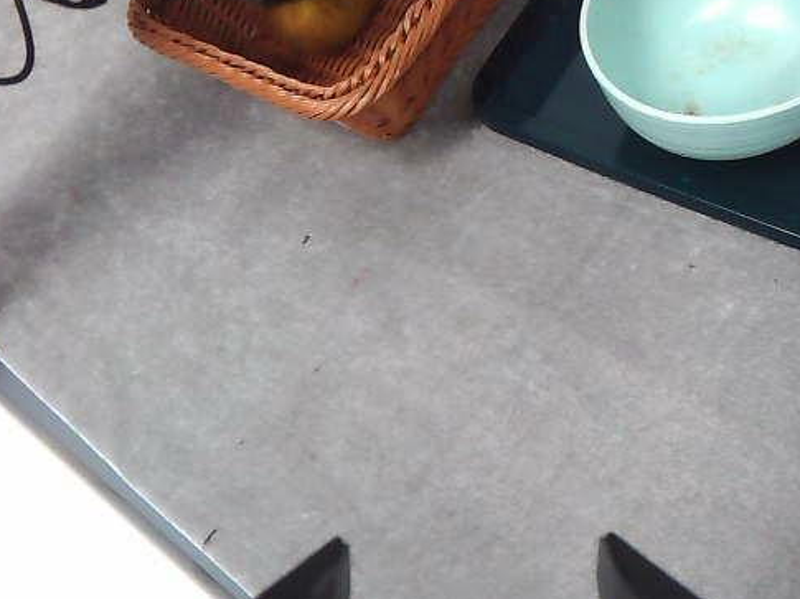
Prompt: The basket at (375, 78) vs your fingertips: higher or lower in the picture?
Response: Higher

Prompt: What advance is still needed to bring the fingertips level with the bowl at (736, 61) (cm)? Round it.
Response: 27 centimetres

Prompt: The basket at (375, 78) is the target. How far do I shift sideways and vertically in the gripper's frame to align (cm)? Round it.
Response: Left 4 centimetres, up 8 centimetres

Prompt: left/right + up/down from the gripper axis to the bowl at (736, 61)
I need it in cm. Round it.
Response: Right 12 centimetres, up 9 centimetres

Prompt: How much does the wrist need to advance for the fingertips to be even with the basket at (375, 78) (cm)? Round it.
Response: 26 centimetres

